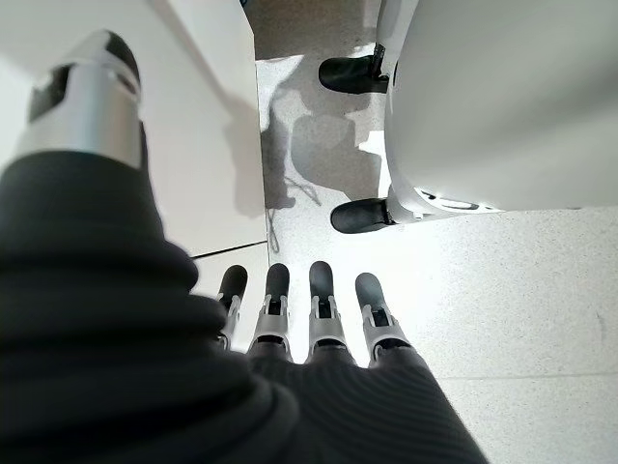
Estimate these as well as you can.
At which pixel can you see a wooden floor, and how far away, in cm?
I can't spot any wooden floor.
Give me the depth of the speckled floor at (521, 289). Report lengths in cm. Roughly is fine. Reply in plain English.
Looks like 61 centimeters.
